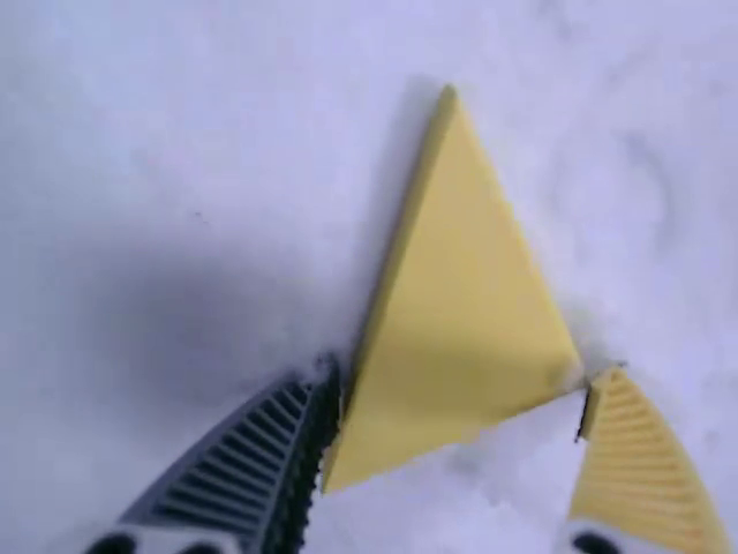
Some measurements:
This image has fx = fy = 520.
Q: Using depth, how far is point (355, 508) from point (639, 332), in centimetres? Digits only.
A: 8.4
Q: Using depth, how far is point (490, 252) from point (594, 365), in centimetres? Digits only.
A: 4.6
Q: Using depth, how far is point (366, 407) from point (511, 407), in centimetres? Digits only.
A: 3.6
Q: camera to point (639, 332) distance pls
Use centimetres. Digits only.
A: 12.5
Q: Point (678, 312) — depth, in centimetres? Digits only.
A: 12.1
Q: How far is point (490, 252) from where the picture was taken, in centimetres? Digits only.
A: 10.9
